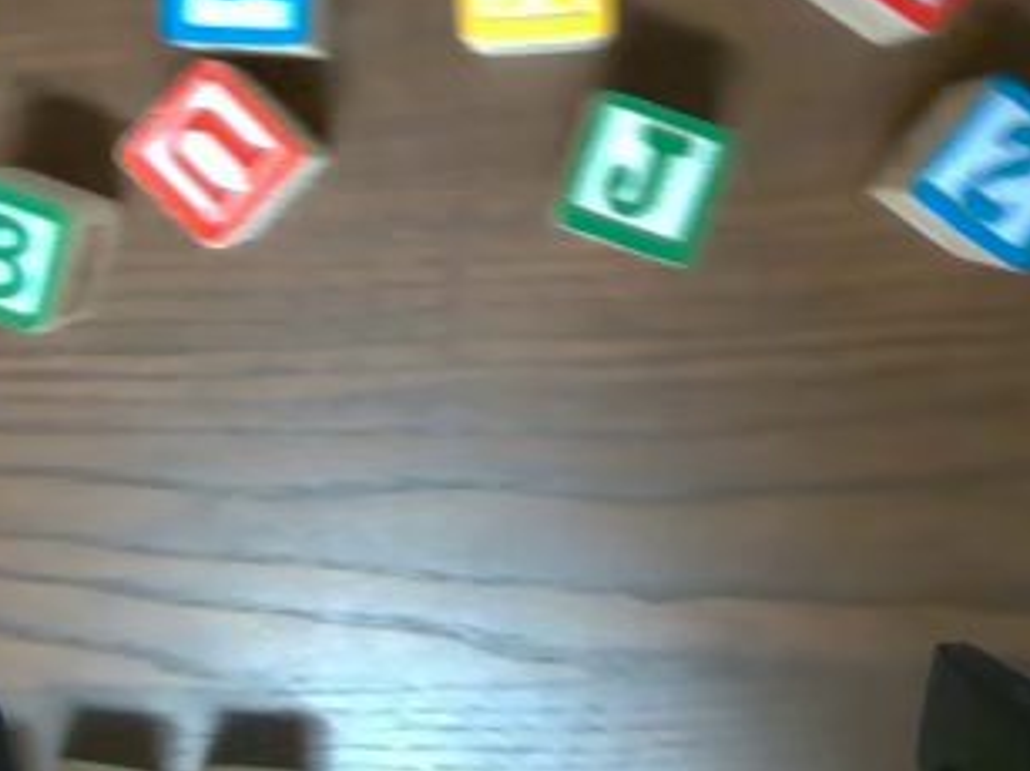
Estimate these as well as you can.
For a 0.55 inches opening, is the green cube located at (652,152) narrow enough? Reply YES or NO.
Answer:
NO
Depth to the green cube located at (652,152), please.
Answer:
About 8.9 inches.
